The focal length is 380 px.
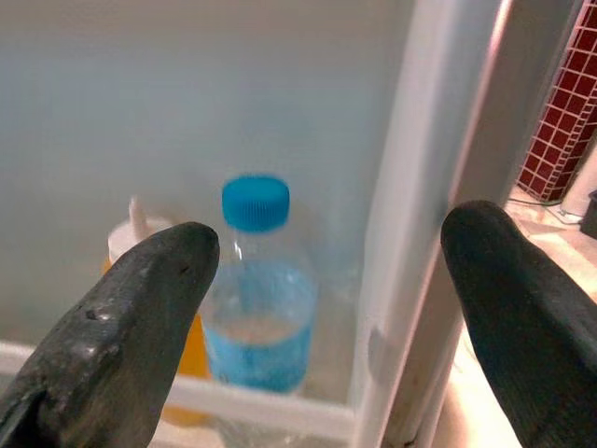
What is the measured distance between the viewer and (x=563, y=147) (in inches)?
40.89

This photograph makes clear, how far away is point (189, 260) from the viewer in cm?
8.3

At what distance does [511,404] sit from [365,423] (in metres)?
0.110

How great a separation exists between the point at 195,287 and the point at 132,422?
30 millimetres

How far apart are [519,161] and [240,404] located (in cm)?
16.3

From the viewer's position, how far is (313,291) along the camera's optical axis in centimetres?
17.1

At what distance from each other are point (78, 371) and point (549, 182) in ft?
4.292

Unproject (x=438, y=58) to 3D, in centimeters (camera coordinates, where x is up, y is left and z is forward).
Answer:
(4.2, -3.7, 9.6)

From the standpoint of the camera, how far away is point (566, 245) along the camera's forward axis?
965mm

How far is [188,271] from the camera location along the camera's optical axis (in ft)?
0.269

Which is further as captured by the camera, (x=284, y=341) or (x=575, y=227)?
(x=575, y=227)

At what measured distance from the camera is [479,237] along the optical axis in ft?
0.283

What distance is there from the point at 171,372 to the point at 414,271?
0.076m

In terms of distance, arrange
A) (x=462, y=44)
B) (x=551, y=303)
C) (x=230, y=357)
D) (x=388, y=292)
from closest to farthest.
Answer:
(x=551, y=303) → (x=462, y=44) → (x=388, y=292) → (x=230, y=357)

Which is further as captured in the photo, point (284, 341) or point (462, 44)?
point (284, 341)

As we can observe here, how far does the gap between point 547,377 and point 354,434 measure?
13.6 cm

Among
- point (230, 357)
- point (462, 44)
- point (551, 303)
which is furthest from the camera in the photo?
point (230, 357)

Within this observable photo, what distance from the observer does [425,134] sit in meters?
0.102

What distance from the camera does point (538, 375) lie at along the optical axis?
0.064m

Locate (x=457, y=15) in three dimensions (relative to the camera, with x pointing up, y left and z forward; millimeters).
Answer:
(49, -39, 90)

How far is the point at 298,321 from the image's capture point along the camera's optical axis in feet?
0.560

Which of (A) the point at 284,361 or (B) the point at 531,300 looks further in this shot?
(A) the point at 284,361

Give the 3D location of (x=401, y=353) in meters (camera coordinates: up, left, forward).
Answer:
(-0.049, -0.038, 0.136)
